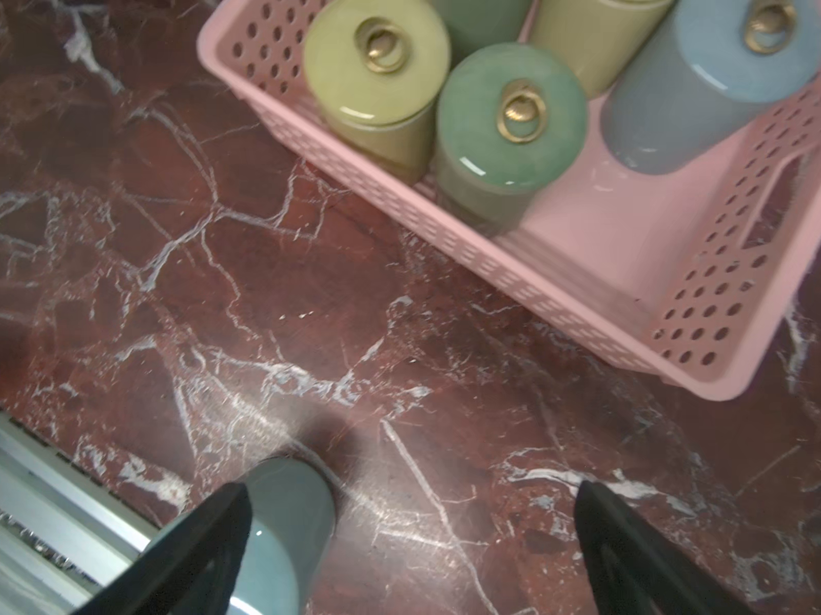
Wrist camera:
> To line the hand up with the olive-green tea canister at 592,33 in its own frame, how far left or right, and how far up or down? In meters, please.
0.11 m to the right, 0.13 m up
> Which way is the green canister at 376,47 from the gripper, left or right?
Left
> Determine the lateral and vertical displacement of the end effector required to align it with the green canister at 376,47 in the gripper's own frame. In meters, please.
0.02 m to the left, 0.12 m up
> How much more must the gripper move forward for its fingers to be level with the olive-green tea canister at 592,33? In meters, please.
0.20 m
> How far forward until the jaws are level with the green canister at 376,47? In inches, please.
6 in
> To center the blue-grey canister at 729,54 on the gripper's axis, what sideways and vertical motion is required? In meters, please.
0.17 m to the right, 0.12 m up
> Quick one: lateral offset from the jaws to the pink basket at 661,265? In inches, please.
7 in to the right
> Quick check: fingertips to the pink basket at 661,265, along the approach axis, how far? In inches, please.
7 in
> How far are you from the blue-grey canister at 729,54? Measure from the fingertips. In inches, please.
10 in
